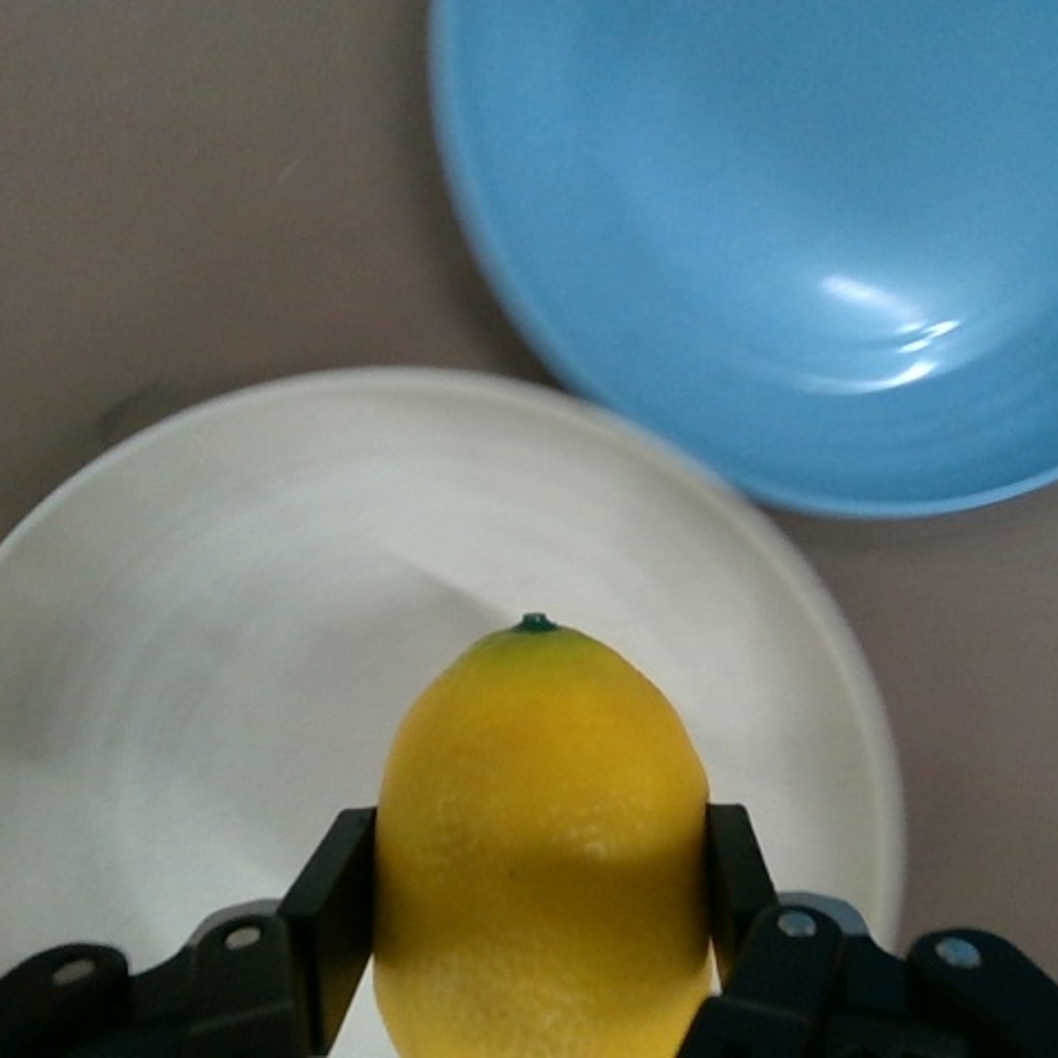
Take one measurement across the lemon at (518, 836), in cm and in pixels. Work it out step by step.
Actual size: about 5.3 cm
Edge pixels: (378, 836), (702, 836)
Size in the image = 702 - 378 = 324 px
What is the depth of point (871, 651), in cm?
21.8
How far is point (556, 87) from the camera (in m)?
0.187
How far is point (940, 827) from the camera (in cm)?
22.4
